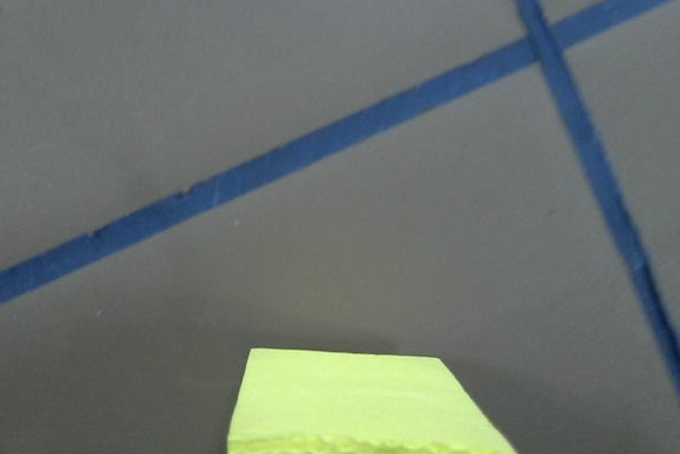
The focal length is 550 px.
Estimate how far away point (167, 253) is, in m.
0.18
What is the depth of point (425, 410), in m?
0.14
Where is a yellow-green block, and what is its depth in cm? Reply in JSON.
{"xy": [313, 410], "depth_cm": 13.8}
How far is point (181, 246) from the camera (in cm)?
18.5
